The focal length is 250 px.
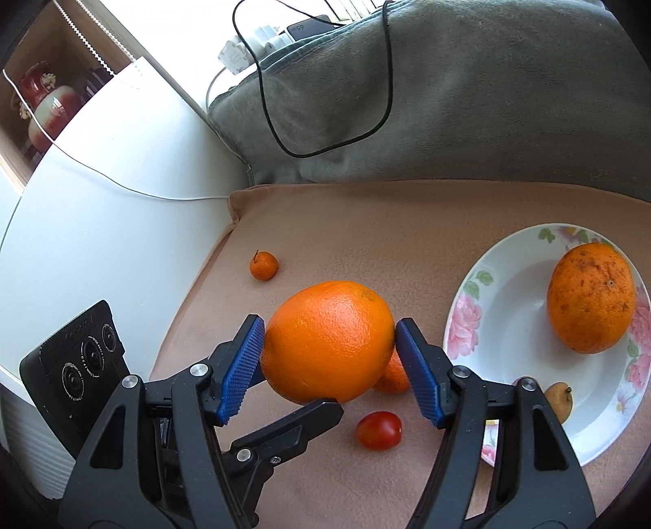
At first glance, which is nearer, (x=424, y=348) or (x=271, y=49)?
(x=424, y=348)

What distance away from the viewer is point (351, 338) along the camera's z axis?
0.10 meters

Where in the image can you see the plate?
(509,301)

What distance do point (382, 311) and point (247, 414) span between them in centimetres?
20.7

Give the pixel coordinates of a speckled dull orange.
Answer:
[590, 297]

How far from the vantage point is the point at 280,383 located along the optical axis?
0.11 meters

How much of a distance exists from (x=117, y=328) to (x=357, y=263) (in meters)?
0.41

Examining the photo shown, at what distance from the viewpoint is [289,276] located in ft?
0.99

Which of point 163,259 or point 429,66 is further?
point 163,259

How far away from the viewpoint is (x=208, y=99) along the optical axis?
1.131 feet

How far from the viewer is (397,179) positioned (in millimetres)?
265

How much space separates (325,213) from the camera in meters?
0.33

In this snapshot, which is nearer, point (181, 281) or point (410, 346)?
point (410, 346)

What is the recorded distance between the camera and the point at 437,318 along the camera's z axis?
7.21 inches

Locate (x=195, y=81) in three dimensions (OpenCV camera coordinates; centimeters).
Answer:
(-23.7, -31.5, 32.1)

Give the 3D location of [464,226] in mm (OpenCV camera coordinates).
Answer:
(128, -28, 209)

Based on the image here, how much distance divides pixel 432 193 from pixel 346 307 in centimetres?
19.0

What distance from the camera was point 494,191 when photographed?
19.6cm

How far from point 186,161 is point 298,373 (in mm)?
414
